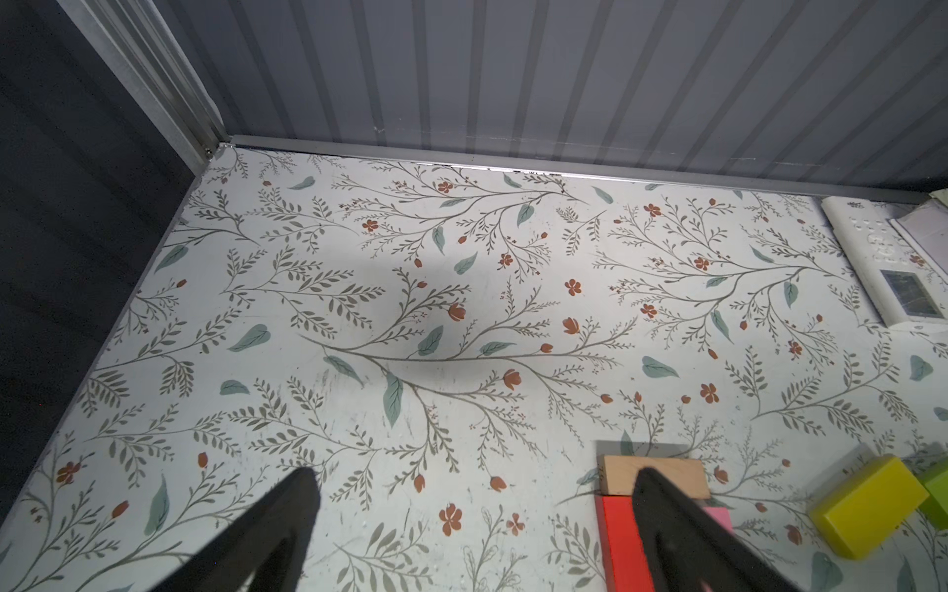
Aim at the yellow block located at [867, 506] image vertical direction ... down
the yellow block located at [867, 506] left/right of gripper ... right
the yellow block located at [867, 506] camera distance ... 24 cm
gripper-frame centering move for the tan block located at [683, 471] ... right: 15 cm / down: 13 cm
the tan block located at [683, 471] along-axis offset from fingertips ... 10 cm
